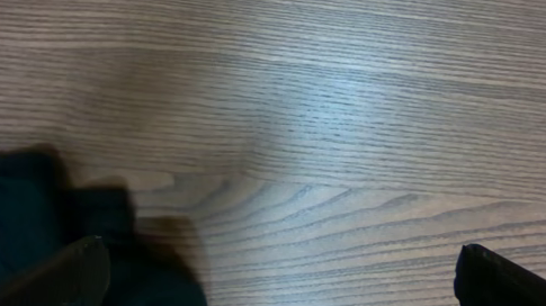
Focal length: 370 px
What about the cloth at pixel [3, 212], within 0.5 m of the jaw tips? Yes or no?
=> yes
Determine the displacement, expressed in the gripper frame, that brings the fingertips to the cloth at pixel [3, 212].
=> left 0.174 m, down 0.074 m, forward 0.108 m
